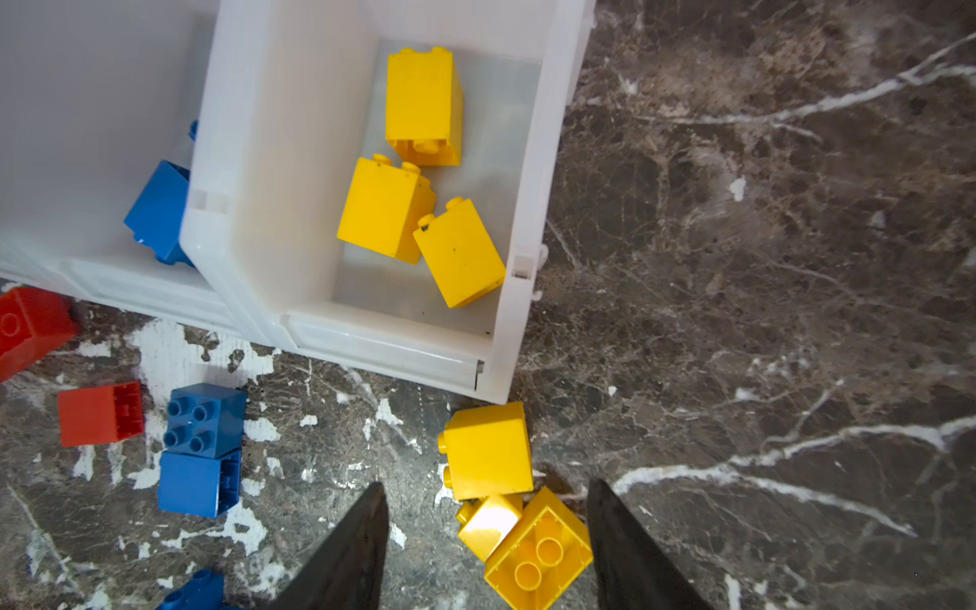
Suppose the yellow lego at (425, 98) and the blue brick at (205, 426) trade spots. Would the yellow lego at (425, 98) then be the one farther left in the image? Yes.
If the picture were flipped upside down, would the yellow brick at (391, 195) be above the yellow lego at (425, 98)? Yes.
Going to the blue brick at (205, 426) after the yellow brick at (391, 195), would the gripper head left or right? Left.
